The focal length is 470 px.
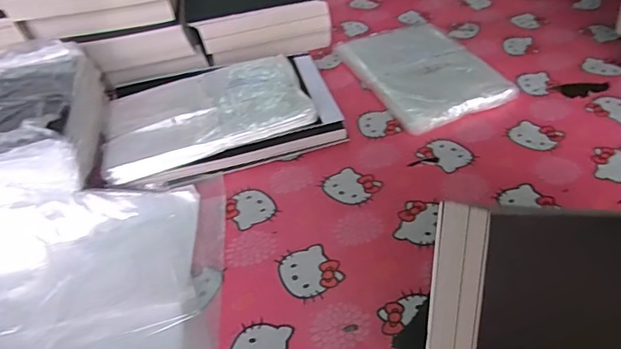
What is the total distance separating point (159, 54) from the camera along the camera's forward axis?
3.304 ft

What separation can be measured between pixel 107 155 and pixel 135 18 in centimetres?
33.2

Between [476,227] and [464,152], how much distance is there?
1.540 ft

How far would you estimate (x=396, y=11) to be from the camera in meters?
1.238

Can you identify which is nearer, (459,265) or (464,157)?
(459,265)

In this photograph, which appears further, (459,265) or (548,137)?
(548,137)

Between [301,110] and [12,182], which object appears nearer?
[12,182]

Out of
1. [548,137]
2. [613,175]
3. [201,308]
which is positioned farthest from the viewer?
[548,137]

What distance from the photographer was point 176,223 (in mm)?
703

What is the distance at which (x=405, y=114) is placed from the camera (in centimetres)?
80.4

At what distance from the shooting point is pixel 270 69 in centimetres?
90.0

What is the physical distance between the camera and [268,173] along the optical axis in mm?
770

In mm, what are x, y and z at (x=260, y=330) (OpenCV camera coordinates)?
(-57, 184, 550)

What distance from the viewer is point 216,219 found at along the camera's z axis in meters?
0.701

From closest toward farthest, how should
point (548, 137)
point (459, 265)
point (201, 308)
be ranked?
1. point (459, 265)
2. point (201, 308)
3. point (548, 137)

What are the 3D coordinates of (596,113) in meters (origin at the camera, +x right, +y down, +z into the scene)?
(0.499, -0.107, 0.778)

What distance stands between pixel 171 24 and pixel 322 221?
0.552 meters

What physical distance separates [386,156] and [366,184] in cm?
7.2

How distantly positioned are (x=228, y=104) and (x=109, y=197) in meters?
0.243

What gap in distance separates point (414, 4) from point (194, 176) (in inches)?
31.40

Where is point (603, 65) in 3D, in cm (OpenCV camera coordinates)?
(56.7, -21.0, 86.7)

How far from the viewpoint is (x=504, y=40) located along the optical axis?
1009mm

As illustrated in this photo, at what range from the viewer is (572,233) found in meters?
0.463
